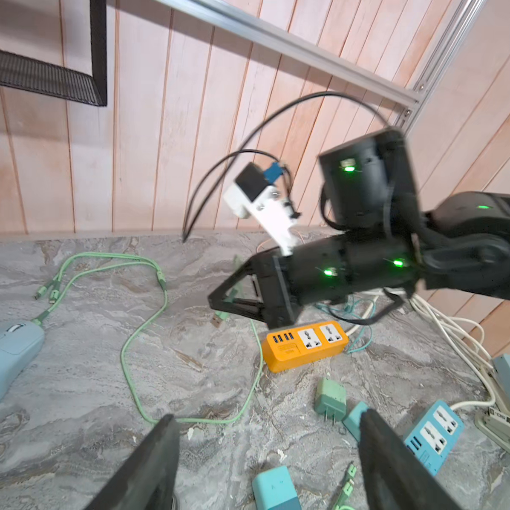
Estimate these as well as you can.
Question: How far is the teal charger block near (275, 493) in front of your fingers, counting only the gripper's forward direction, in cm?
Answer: 10.6 cm

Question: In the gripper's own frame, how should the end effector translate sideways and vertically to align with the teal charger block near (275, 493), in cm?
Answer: right 0.6 cm, down 25.9 cm

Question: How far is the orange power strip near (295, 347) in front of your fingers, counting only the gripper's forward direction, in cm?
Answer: 28.1 cm

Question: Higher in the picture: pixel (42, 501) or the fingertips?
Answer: the fingertips

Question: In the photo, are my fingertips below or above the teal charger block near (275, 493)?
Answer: above

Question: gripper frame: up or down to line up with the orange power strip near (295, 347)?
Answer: down

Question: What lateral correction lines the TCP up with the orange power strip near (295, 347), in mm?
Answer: right 40 mm

